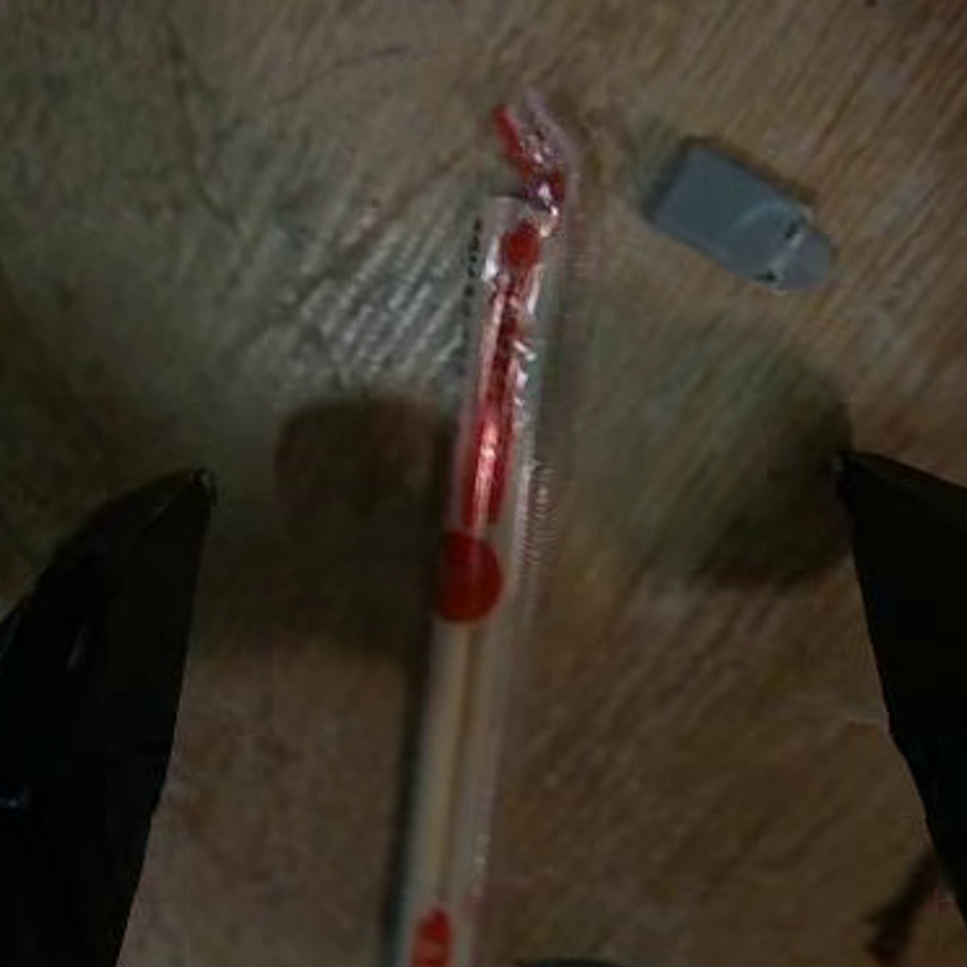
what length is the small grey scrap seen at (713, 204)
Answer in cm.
Around 1.9 cm.
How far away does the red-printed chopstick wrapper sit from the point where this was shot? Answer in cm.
Around 10.7 cm.
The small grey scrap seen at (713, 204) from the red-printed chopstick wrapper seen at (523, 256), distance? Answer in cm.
Around 2.0 cm.
